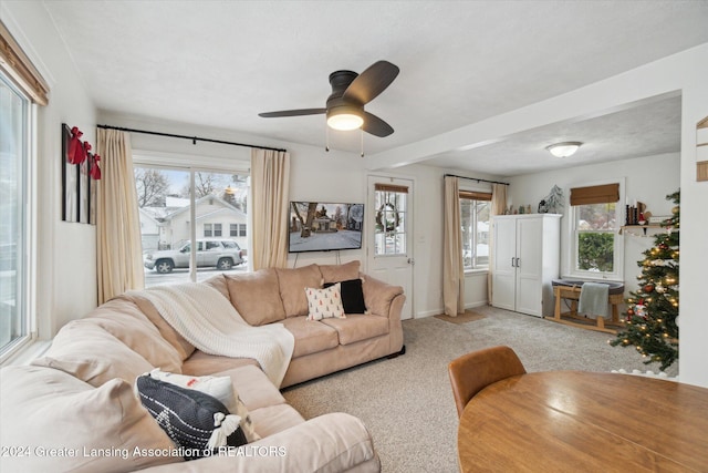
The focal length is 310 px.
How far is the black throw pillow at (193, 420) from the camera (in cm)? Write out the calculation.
Opposite edges: (139, 398), (237, 399)
Real size: about 31.7 cm
Size in the image = sqrt((237 - 139)^2 + (399 - 398)^2) = 98 px
Distance from the camera = focal length * real size / size in the image = 310 * 31.7 / 98 = 100.3 cm
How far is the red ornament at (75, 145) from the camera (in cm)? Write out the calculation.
Opposite edges: (76, 126), (76, 164)
Real size: about 23.4 cm
Size in the image = 164 - 126 = 38 px
Distance from the camera = focal length * real size / size in the image = 310 * 23.4 / 38 = 190.9 cm
